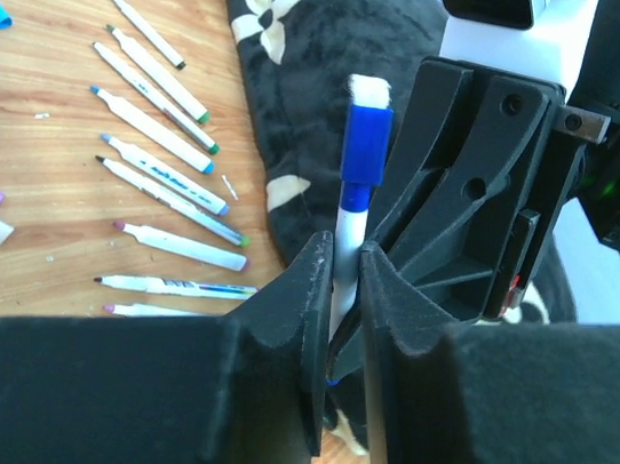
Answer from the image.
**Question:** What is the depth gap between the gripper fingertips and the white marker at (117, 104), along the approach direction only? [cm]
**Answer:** 18.7 cm

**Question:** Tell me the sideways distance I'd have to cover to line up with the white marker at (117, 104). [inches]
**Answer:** left: 7.2 in

